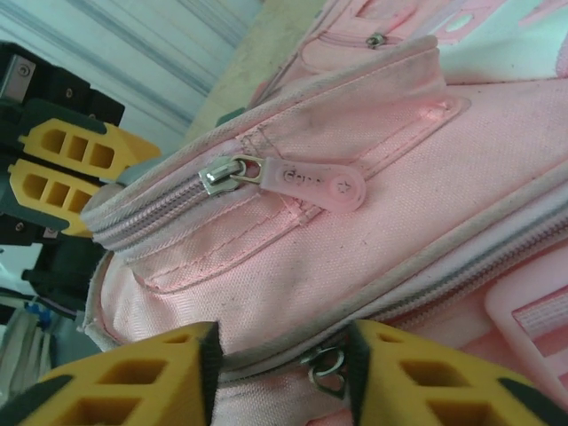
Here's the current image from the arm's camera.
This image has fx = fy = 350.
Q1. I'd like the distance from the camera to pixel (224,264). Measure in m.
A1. 0.110 metres.

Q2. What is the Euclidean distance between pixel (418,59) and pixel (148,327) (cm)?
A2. 12.3 centimetres.

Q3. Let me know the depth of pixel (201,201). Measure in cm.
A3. 10.5 centimetres.

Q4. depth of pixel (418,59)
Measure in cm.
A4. 11.1 centimetres.

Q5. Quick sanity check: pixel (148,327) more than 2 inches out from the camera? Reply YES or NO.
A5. YES.

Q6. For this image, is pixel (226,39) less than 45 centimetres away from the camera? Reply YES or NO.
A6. NO.

